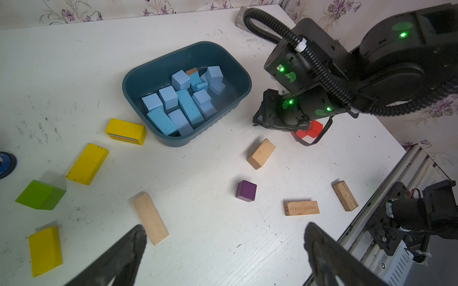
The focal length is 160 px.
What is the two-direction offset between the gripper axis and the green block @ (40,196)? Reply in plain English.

Aligning the claw with the green block @ (40,196) in the gripper frame takes 258mm left and 77mm down.

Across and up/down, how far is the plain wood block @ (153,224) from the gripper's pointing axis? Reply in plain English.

To center the plain wood block @ (153,224) on the tool axis, the gripper moves 116mm left and 141mm down.

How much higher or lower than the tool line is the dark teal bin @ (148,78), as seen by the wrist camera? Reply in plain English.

The gripper's vertical error to the dark teal bin, expressed in its own frame, is 46mm up.

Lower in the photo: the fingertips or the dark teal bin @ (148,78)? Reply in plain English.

The fingertips are lower in the photo.

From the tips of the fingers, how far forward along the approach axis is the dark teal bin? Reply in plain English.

The fingertips would draw even with the dark teal bin after a forward move of 290mm.

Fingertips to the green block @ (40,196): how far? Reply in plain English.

The Euclidean distance from the gripper fingertips to the green block @ (40,196) is 289mm.

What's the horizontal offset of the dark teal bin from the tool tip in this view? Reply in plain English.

The lateral offset of the dark teal bin from the gripper fingertips is 160mm left.

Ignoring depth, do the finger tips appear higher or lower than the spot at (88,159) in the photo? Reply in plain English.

In the photo, the finger tips appear lower than the spot at (88,159).

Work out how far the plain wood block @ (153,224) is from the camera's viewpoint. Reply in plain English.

Along the camera's viewing axis, the plain wood block @ (153,224) is 257mm out.

